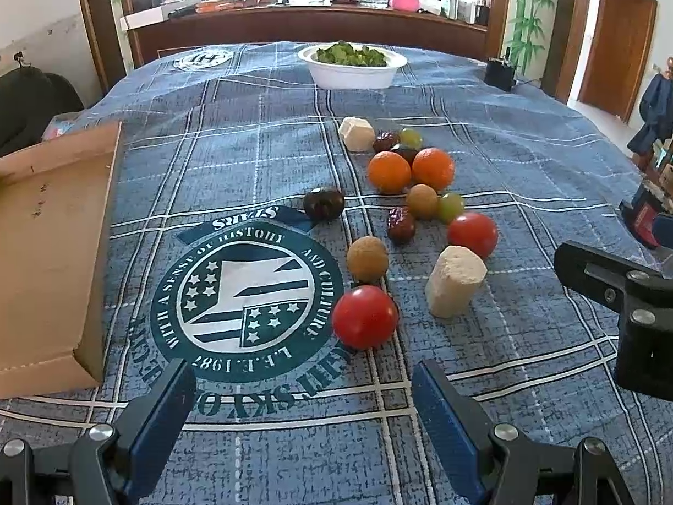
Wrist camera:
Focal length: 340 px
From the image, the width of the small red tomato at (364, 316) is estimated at 3.2 cm.
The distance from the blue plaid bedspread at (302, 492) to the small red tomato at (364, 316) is 8.7 cm.
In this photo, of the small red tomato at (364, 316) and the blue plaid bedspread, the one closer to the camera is the blue plaid bedspread.
